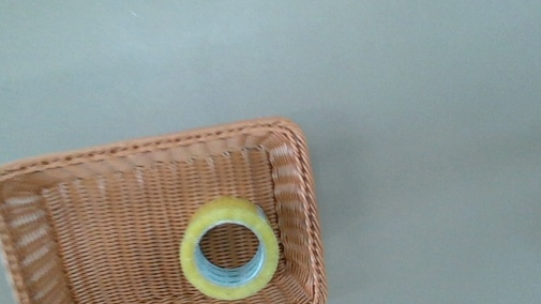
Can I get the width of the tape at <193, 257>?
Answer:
Looks like 4.4 in.
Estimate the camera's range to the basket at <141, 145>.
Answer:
About 16.7 in.
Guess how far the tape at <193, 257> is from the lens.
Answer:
18.4 in from the camera.
